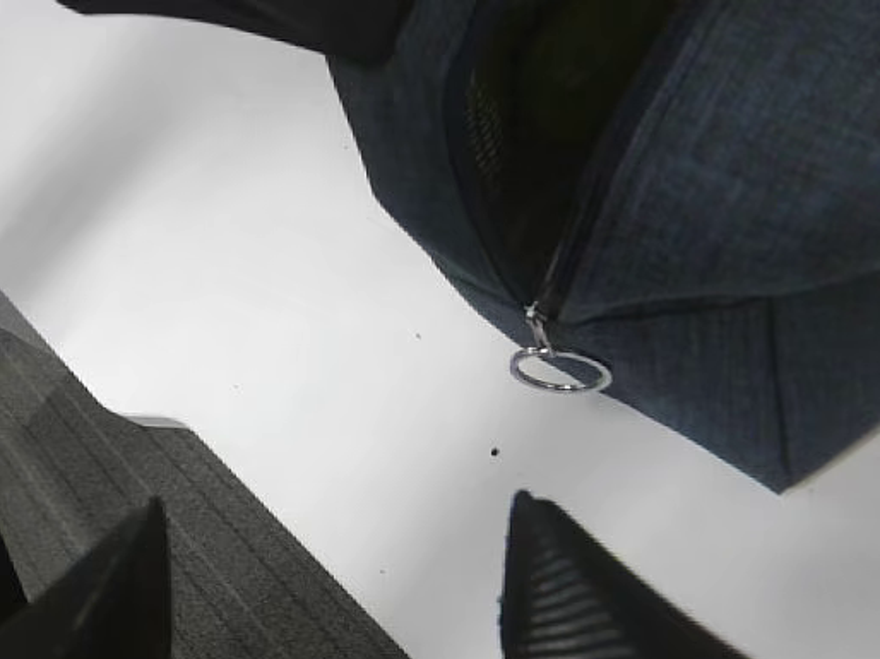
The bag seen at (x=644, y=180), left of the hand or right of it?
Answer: Right
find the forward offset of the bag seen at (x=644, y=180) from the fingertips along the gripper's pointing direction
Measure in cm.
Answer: 6.1 centimeters
